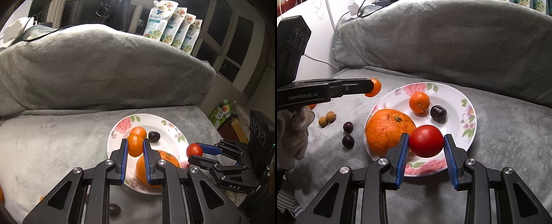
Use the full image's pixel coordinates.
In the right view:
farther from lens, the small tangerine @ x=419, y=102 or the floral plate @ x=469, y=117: the small tangerine
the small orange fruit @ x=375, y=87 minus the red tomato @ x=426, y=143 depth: 6.0 cm
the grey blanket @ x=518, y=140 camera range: 15.5 cm
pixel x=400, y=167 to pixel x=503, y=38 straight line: 24.6 cm
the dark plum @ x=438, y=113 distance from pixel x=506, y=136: 12.0 cm
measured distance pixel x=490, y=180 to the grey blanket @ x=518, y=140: 15.5 cm
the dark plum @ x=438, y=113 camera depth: 20.4 cm
